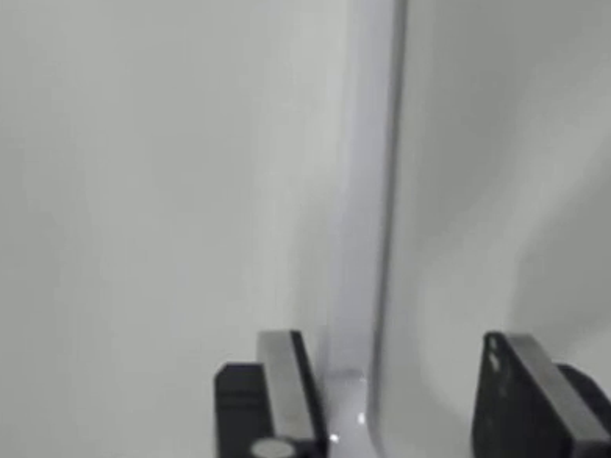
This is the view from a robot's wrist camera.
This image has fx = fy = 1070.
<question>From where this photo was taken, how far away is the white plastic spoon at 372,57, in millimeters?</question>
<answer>164</answer>
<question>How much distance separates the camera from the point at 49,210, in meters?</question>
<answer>0.17</answer>
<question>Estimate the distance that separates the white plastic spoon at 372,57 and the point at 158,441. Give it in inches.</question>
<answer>3</answer>
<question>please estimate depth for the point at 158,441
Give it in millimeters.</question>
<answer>177</answer>
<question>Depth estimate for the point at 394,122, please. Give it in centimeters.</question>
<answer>17</answer>
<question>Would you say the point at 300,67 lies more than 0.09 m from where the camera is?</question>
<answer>yes</answer>
